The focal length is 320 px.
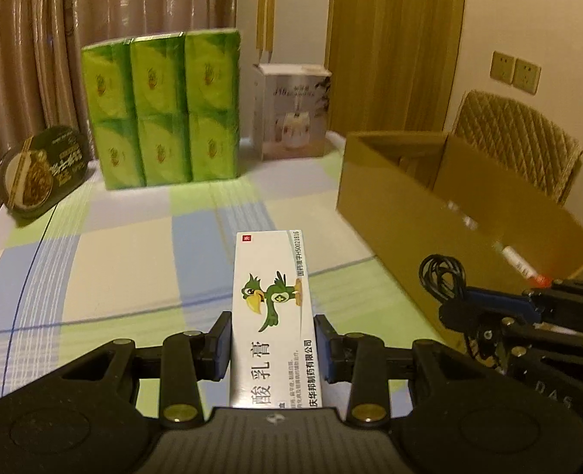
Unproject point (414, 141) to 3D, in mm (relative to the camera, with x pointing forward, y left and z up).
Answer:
(469, -195, 151)

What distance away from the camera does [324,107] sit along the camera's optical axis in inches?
23.47

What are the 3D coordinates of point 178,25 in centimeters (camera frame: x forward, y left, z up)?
(111.7, 47.7, 92.7)

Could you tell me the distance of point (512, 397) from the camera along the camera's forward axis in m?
0.055

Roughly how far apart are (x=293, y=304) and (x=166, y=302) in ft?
0.751

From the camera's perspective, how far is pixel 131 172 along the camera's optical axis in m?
0.497

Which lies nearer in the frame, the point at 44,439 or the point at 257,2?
the point at 44,439

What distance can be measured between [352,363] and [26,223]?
563 mm

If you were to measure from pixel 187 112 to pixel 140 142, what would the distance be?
0.309 ft

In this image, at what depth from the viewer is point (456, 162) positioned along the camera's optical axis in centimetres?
48.5

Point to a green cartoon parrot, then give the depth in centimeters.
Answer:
(271, 313), 14.7 centimeters

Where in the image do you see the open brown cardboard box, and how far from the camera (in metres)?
(433, 218), 0.296 metres

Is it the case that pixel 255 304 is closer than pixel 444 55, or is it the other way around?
pixel 255 304

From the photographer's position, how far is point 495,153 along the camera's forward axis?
2.523 feet

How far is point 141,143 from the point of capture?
18.60 inches

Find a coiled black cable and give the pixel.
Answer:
[441, 274]

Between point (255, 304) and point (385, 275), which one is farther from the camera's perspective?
point (385, 275)

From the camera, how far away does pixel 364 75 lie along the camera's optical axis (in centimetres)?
75.5

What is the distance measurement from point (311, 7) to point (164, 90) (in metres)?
0.506

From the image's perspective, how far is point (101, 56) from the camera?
0.363 m
